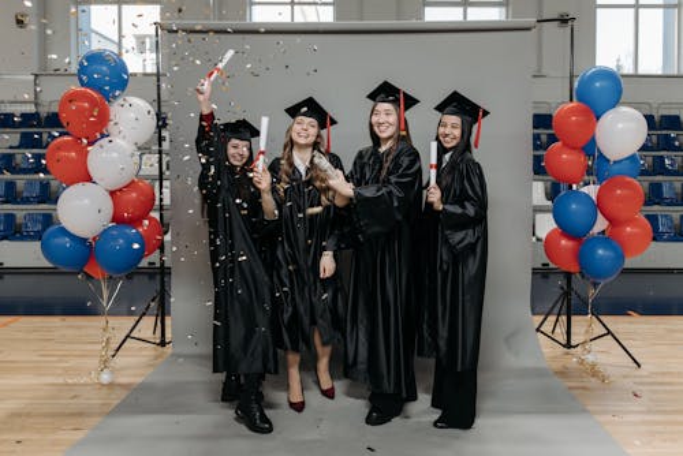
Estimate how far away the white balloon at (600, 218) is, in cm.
402.1
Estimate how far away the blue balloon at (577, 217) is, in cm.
387.3
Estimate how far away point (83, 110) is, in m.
3.695
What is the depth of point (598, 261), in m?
3.824
